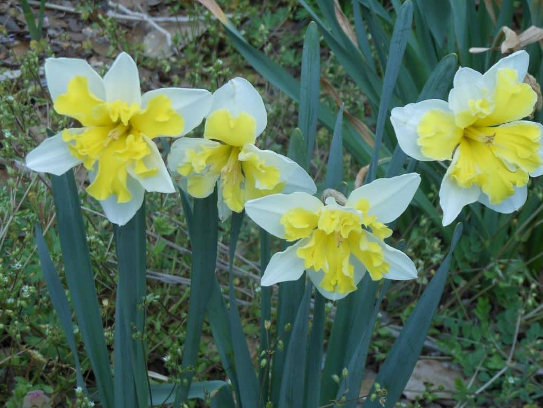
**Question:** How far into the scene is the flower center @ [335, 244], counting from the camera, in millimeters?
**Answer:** around 443mm

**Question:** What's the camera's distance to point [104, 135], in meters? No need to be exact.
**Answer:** around 0.43m

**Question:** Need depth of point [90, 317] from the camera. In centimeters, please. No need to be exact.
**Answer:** around 50cm

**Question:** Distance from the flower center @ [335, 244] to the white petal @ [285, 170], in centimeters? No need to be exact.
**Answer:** around 4cm

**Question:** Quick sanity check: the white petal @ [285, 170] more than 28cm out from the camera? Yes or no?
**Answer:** yes

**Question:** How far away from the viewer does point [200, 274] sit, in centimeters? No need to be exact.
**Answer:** around 48cm

